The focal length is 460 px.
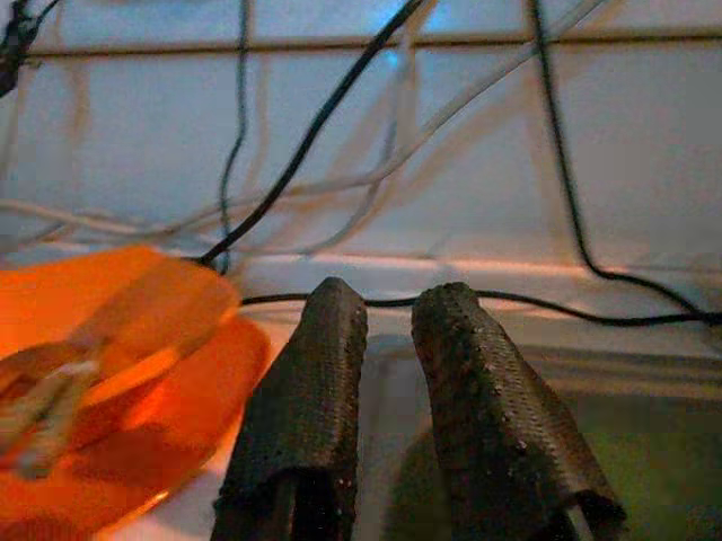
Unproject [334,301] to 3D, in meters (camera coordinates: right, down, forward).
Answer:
(-0.005, 0.007, 0.092)

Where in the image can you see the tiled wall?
(342, 114)

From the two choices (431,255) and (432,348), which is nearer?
(432,348)

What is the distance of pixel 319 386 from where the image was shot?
0.066 metres

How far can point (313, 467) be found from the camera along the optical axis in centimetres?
5.6

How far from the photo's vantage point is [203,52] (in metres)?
0.320

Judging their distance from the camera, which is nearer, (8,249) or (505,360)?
(505,360)

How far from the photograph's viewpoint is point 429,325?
0.095 m

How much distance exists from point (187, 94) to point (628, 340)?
36.8 cm

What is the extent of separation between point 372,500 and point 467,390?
0.154 metres

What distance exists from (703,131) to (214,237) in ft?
1.176

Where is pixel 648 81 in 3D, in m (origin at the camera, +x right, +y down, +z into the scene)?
(0.181, -0.116, 0.282)

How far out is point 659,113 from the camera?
0.946ft

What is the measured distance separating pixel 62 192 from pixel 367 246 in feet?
0.884

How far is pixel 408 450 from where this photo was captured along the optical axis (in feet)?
0.753

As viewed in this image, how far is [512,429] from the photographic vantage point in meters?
0.060

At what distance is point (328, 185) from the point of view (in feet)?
1.128
